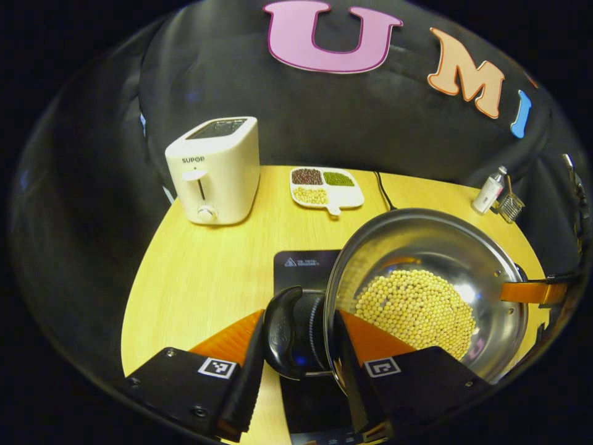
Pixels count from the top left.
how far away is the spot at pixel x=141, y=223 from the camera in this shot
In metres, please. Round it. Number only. 0.48
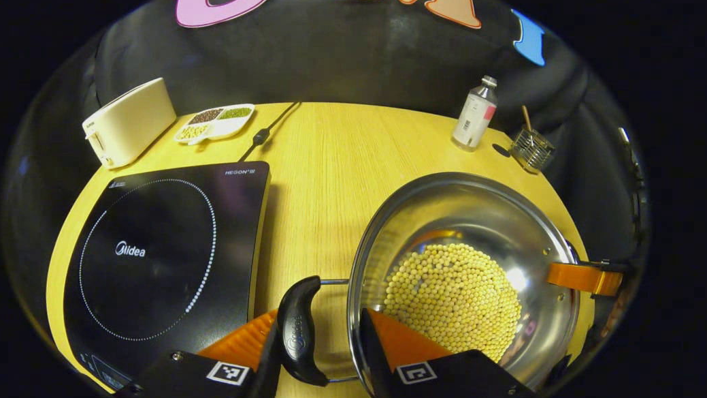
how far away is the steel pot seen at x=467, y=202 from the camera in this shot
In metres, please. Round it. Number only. 0.20
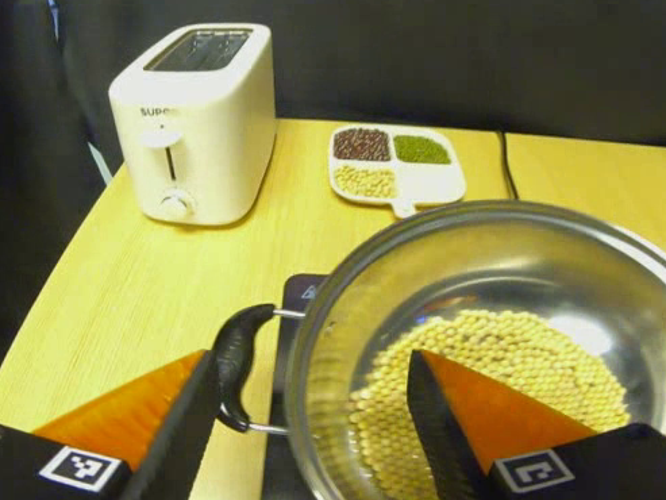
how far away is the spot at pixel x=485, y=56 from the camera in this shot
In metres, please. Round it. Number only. 0.48
